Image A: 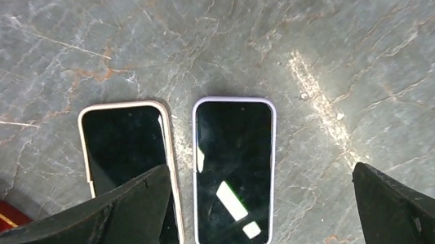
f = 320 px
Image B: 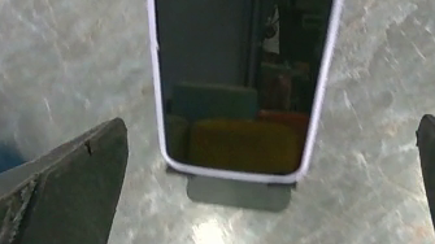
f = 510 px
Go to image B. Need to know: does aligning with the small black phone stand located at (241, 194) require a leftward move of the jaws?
yes
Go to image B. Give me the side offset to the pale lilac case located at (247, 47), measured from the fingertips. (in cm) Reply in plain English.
1.1 cm to the left, roughly.
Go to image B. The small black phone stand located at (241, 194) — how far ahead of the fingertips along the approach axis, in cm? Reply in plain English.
The small black phone stand located at (241, 194) is 7.0 cm ahead.
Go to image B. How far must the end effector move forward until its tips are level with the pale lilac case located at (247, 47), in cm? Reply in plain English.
About 5.9 cm.
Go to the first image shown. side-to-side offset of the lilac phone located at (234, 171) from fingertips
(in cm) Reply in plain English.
My estimate is 2.6 cm to the left.
